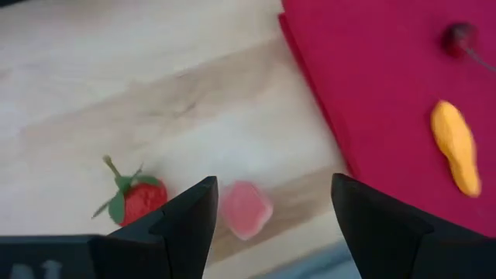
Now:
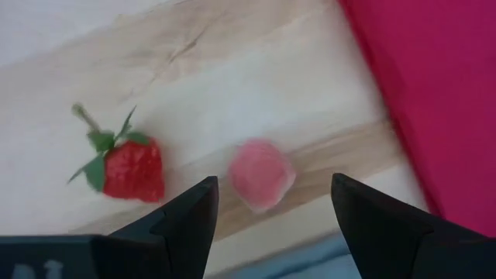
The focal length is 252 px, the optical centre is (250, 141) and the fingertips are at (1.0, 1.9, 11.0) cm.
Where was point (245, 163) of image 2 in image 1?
[233, 200]
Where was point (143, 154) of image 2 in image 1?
[154, 194]
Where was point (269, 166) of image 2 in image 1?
[251, 202]
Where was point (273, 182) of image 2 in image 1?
[255, 215]
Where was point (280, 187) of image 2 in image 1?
[261, 219]
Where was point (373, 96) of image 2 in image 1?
[331, 145]
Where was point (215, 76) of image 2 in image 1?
[210, 130]
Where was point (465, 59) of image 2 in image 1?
[395, 115]
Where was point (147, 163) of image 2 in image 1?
[157, 201]
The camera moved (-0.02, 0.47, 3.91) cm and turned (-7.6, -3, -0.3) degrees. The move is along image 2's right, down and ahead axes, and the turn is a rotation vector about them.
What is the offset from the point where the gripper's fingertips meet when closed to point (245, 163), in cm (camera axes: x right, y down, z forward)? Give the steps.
In image 1: (233, 200)
Lens distortion: small
With the camera's turn undone = (233, 200) rotated by (7.6, 3, 0.3) degrees = (246, 165)
Shift in y = 165 − 163 = 2 px, too small to triangulate
Estimated depth ≈ 13.0 cm
Right of the camera = (x − centre x) × depth / focal length = (245 − 250) × 13.0 / 252 = -0.3 cm
Down from the camera = (y − centre y) × depth / focal length = (163 − 141) × 13.0 / 252 = 1.1 cm
Offset = (right, down, depth) − fingertips = (-0.3, 1.1, 13.0) − (1.0, 1.9, 11.0) = (-1.3, -0.8, 2.0) cm
Between the fingers? no
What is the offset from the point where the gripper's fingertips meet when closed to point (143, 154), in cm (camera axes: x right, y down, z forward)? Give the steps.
In image 1: (154, 194)
Lens distortion: small
With the camera's turn undone = (154, 194) rotated by (7.6, 3, 0.3) degrees = (170, 159)
Shift in x = 170 − 143 = 27 px
Pixels from centre = 170 − 250 = -80 px
Depth = (focal length × move right − pixels from centre × move ahead) / shift = (252 × (-0.02) − (-80) × 3.91) / 27 = (-5.04 − (-312.8)) / 27 = 307.76 / 27 = 11.4 cm
Right of the camera = (x − centre x) × depth / focal length = (143 − 250) × 11.4 / 252 = -4.8 cm
Down from the camera = (y − centre y) × depth / focal length = (154 − 141) × 11.4 / 252 = 0.6 cm
Offset = (right, down, depth) − fingertips = (-4.8, 0.6, 11.4) − (1.0, 1.9, 11.0) = (-5.8, -1.3, 0.4) cm
Between the fingers? no
